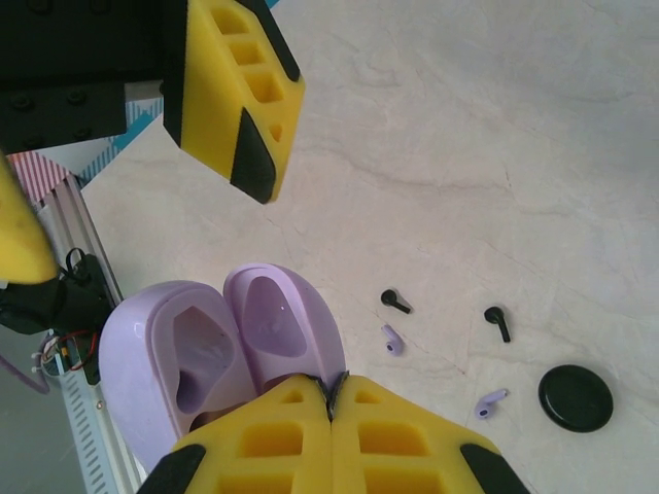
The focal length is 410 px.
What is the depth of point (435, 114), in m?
0.473
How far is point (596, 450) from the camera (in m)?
0.302
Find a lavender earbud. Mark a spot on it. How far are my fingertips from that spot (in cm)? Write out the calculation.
Where the fingertips would meet: at (331, 400), depth: about 9.3 cm
Lavender earbud: at (484, 407), depth: about 33.6 cm
Ahead = object depth - fingertip depth = 33.6 - 9.3 = 24.3 cm
Right of the fingertips: about 13.2 cm
Down from the fingertips: about 9.8 cm
Total distance = sqrt(ahead^2 + right^2 + down^2) = sqrt(24.3^2 + 13.2^2 + 9.8^2) = 29.3 cm
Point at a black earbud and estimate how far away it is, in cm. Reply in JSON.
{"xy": [492, 314], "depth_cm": 35.7}
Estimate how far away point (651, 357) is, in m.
0.310
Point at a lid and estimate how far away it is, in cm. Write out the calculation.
Location: (575, 396)
Opposite edges: (561, 426), (589, 370)
Size in the image = sqrt((589 - 561)^2 + (426 - 370)^2) = 63 px
Actual size: about 4.8 cm
Distance from the camera = focal length * actual size / size in the image = 410 * 4.8 / 63 = 31.2 cm
